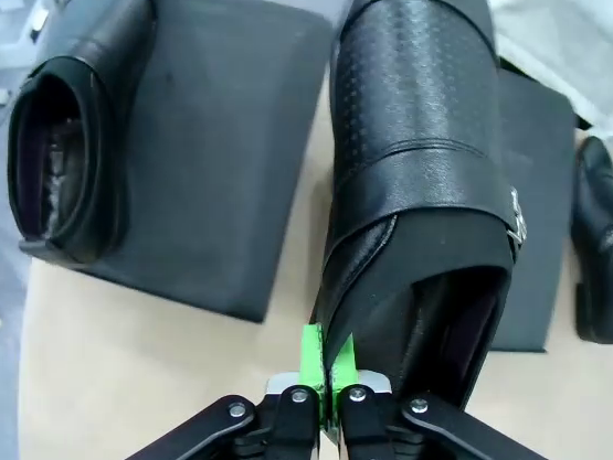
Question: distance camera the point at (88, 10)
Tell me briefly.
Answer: Around 8.8 inches.

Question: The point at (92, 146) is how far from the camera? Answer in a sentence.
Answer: It's about 8.1 inches away.

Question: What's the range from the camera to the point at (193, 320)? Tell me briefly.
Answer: About 13.8 inches.

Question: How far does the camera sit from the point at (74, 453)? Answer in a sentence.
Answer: It's roughly 12.0 inches from the lens.

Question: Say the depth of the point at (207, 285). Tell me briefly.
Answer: Looks like 11.6 inches.

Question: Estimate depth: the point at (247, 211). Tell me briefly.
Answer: Looks like 11.6 inches.

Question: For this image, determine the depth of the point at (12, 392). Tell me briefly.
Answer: 41.0 inches.

